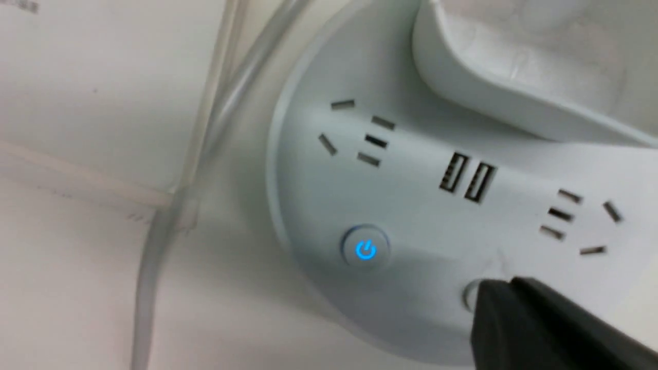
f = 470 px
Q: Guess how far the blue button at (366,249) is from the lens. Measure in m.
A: The blue button at (366,249) sits about 0.155 metres away.
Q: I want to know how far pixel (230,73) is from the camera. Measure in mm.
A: Somewhere near 169 millimetres.
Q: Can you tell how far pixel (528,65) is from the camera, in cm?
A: 14.7 centimetres from the camera.
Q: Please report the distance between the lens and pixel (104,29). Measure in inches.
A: Approximately 5.7 inches.
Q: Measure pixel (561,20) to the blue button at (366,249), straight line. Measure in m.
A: Best guess: 0.094 metres.
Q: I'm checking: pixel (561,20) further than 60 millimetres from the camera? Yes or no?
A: yes
